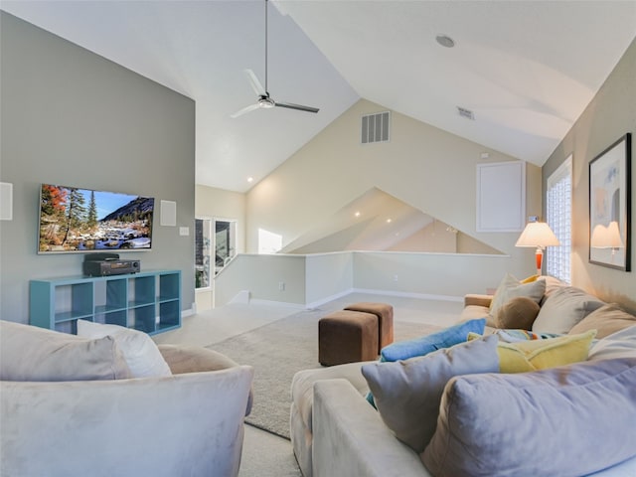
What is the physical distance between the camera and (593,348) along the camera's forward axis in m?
1.16

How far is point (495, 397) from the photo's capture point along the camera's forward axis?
2.37 ft

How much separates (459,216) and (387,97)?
2.34 meters

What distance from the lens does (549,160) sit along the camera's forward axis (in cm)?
455

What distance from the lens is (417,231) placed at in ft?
36.7

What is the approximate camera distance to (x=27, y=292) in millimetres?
3293

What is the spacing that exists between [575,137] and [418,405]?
324 centimetres

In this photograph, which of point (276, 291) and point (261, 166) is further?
point (261, 166)

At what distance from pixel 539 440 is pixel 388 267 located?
6152 millimetres

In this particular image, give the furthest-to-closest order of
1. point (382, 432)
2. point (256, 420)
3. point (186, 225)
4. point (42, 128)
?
point (186, 225) > point (42, 128) > point (256, 420) > point (382, 432)

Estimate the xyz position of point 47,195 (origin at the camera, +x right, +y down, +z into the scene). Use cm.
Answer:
(-266, -42, 333)

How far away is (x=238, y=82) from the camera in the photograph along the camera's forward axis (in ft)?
16.4

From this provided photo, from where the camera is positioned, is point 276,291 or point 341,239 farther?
point 341,239

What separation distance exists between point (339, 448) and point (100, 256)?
12.3 feet

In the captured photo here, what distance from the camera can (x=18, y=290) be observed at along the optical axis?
323cm

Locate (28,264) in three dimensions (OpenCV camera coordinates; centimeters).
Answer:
(-282, 26, 330)

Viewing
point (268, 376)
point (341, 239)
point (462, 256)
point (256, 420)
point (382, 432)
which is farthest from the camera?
point (341, 239)

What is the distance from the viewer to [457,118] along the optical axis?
4816 mm

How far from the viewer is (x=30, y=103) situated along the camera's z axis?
129 inches

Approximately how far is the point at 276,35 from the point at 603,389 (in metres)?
4.78

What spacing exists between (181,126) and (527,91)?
166 inches

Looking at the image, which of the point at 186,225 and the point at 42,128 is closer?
the point at 42,128

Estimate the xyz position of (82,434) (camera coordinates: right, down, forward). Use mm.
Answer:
(-736, 615, 1064)
